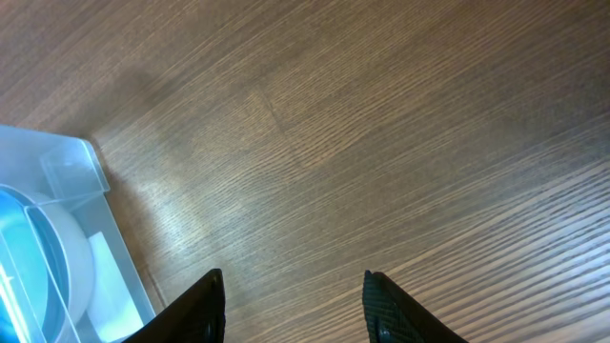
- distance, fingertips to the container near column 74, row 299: 0.323 m
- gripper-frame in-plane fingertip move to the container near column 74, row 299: left by 0.228 m, then down by 0.173 m
